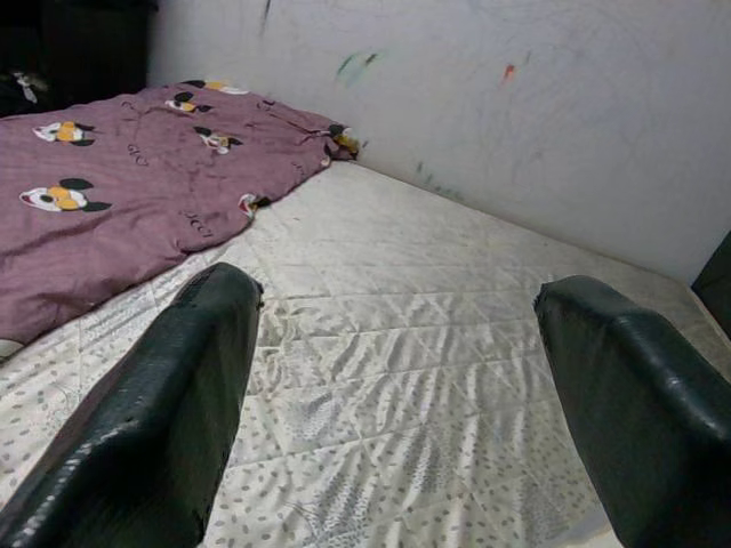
**Where along the depth axis is the point at (x=19, y=192), counting from the camera? Tell me briefly.**
Maybe 78.6 centimetres.

**Depth estimate for the point at (x=492, y=47), please. Tell me briefly.**
Roughly 120.5 centimetres.

**How far off is the point at (x=29, y=89) from the point at (x=543, y=270)? Answer in a sentence.**
It's about 141.4 centimetres.

**Estimate the camera's range to the point at (x=29, y=89). Tell me briefly.**
Estimated at 125.1 centimetres.

